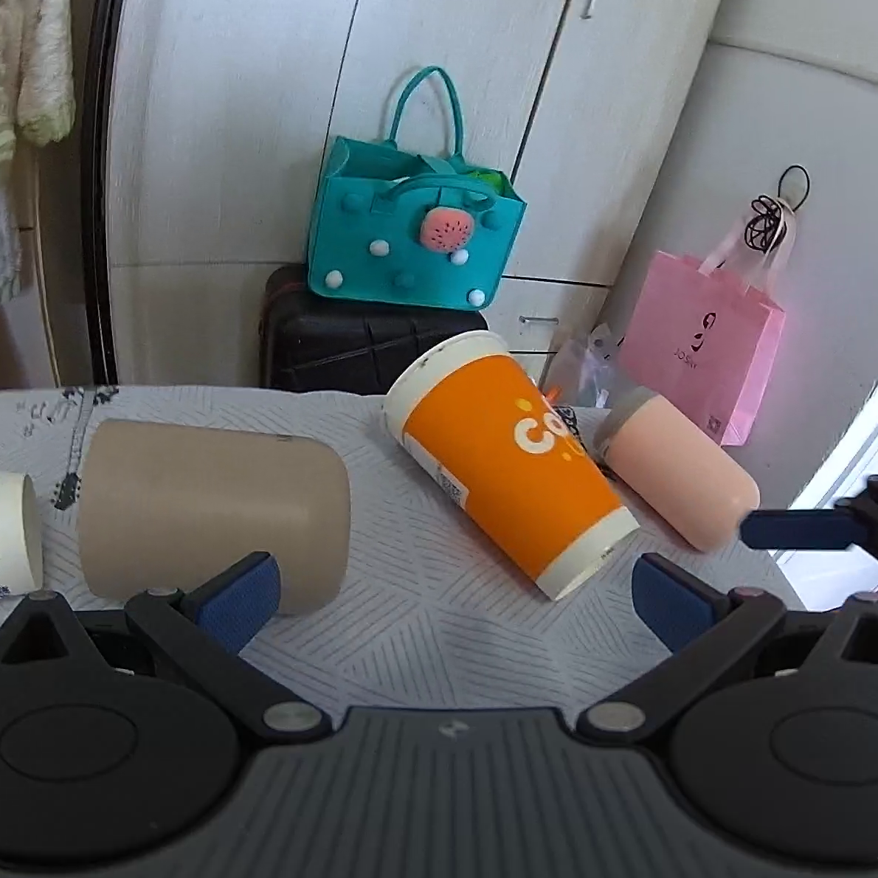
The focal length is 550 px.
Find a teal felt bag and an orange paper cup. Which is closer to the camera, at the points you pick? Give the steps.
Teal felt bag: at (415, 232), depth ≈ 72.5 cm
Orange paper cup: at (510, 471), depth ≈ 25.9 cm
Compare the depths: 25.9 < 72.5
Closer: orange paper cup
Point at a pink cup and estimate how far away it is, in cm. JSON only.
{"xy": [679, 482], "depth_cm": 32.3}
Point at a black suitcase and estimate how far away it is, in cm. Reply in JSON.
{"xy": [361, 342], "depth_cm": 78.5}
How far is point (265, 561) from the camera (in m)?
0.127
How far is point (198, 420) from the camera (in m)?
0.296
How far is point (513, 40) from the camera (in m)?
0.744
